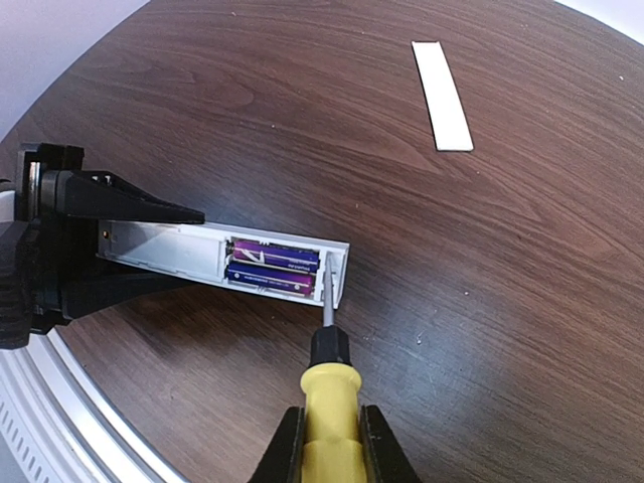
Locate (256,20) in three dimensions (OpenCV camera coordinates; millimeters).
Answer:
(-90, -279, 368)

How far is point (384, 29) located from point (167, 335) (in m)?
0.363

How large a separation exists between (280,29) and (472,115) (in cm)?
24.4

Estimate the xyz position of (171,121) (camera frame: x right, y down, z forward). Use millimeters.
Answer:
(-152, -116, 298)

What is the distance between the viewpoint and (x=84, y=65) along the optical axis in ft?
1.338

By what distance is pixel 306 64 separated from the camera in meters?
0.308

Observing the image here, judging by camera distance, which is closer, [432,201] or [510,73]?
[432,201]

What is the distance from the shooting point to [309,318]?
0.202 metres

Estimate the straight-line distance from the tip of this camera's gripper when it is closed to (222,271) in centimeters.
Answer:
9.7

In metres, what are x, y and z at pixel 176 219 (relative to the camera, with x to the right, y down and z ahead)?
(-0.077, -0.010, 0.164)

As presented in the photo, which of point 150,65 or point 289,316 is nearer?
point 289,316

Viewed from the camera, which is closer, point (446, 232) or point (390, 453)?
point (390, 453)

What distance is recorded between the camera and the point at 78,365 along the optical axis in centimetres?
20.3

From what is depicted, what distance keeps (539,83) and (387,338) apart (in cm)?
29.0

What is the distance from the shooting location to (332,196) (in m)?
0.237

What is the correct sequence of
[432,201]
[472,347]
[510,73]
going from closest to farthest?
[472,347]
[432,201]
[510,73]

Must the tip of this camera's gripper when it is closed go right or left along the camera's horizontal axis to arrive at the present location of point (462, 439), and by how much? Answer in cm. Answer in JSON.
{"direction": "right", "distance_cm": 7.5}

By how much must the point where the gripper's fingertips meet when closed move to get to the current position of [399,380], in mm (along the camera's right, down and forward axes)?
(40, 26, 88)

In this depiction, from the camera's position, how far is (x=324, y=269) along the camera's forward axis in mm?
157

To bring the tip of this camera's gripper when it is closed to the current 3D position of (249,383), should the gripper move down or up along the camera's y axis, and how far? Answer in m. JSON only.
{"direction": "down", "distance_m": 0.032}

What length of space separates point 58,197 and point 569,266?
30.3 cm

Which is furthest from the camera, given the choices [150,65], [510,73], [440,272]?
[150,65]

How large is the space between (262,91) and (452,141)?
17.8cm

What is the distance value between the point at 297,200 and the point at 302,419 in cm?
17.5

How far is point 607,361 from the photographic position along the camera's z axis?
0.532 feet

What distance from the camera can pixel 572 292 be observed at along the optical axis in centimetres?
18.6

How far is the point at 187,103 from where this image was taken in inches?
12.08
